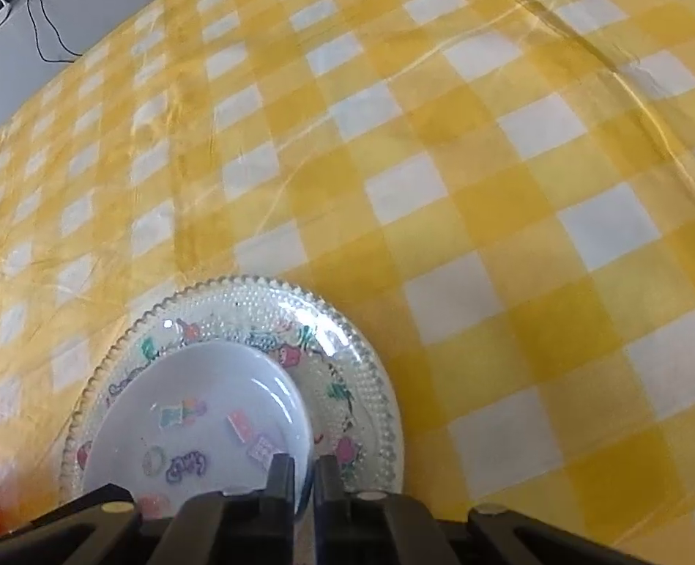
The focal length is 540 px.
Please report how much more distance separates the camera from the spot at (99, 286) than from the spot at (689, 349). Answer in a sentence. Subtracting the depth of the spot at (689, 349) from that of the spot at (99, 286) gives 13.3 cm.
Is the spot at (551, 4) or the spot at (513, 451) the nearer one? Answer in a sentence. Looking at the spot at (551, 4) and the spot at (513, 451), what sits nearer the lens is the spot at (513, 451).
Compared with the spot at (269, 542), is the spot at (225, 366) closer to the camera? No
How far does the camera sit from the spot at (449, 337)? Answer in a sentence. The camera is separated from the spot at (449, 337) by 18.7 cm.
